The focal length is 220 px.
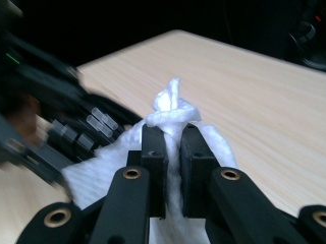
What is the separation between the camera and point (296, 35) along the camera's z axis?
1.492m

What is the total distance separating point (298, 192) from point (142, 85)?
0.961 ft

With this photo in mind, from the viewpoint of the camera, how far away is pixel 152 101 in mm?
383

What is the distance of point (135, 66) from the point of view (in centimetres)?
48.7

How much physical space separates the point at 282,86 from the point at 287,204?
0.758 feet

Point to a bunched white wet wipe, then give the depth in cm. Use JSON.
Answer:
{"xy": [174, 114], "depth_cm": 9.6}

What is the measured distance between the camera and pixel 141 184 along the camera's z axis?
0.063 metres

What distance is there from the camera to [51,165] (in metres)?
0.116

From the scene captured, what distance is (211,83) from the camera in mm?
418

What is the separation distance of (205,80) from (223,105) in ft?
0.265

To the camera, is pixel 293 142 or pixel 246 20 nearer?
pixel 293 142

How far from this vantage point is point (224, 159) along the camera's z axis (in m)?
0.095

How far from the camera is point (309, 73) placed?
42.4 cm

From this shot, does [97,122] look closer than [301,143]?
Yes

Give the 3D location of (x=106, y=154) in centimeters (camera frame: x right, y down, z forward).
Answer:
(-2.7, 1.6, 10.3)

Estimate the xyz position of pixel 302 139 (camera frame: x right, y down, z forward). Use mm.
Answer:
(181, 23, 301)

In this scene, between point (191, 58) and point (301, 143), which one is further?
point (191, 58)

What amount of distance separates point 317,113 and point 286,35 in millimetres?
1313
